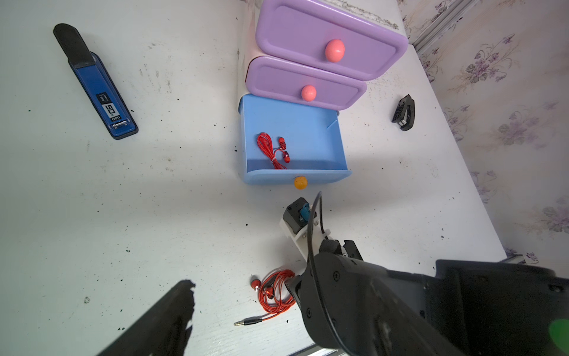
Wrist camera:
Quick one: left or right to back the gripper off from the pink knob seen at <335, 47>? Left.
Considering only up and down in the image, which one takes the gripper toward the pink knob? Up.
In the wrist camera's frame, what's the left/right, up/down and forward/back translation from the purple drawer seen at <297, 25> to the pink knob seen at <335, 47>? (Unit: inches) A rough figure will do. Right 2 in, then down 1 in, then forward 1 in.
